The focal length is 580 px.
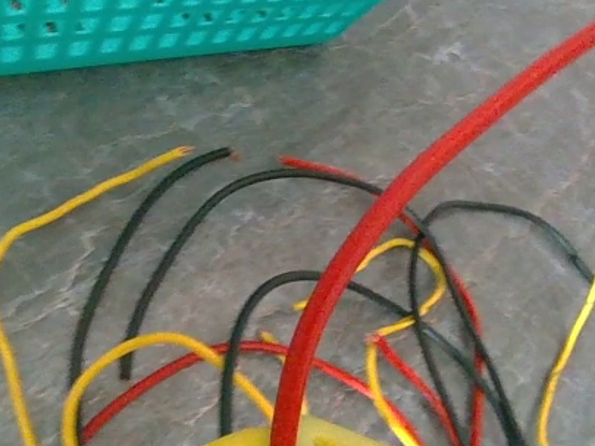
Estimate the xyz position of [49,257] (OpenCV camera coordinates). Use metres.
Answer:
(-0.075, 0.010, 0.172)

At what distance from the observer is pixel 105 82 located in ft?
0.684

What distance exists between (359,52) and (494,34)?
101 millimetres

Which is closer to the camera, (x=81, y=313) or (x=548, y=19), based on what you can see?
(x=81, y=313)

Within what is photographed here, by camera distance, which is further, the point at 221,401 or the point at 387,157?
the point at 387,157

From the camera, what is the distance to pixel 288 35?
23.5 centimetres

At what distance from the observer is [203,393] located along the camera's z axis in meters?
0.172

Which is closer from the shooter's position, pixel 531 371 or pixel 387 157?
pixel 531 371

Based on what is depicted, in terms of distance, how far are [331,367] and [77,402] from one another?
0.080 m

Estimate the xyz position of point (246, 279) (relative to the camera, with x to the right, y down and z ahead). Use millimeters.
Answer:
(-18, 19, 196)

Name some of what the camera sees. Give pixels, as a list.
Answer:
- red cable (406, 178)

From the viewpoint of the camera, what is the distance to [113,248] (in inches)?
7.09

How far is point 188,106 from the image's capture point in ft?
0.719

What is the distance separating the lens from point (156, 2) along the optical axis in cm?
17.7

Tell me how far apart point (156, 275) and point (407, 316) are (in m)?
0.092

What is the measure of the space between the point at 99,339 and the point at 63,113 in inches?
3.16

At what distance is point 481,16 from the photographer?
33.2cm

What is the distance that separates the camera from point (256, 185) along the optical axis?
215 mm
